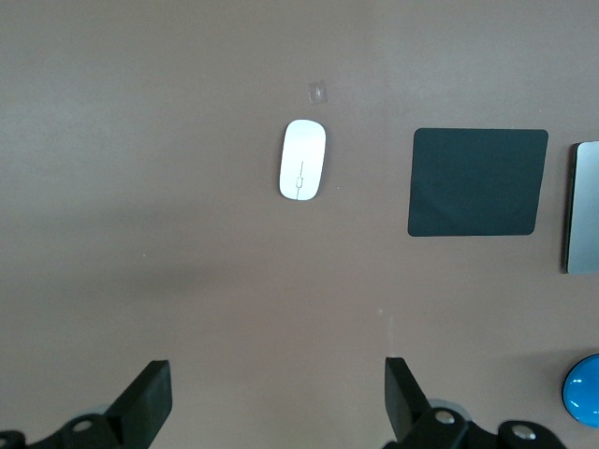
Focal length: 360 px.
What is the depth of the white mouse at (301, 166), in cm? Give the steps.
Real size ≈ 11.3 cm
Endpoints: (297, 200), (307, 120)
Size in pixels = sqrt((307 - 297)^2 + (200 - 120)^2) = 81 px
Depth = focal length * real size / size in pixels = 360 * 11.3 / 81 = 50.2 cm
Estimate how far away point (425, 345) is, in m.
0.608
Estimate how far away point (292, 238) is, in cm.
55.1
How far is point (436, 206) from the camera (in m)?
0.553
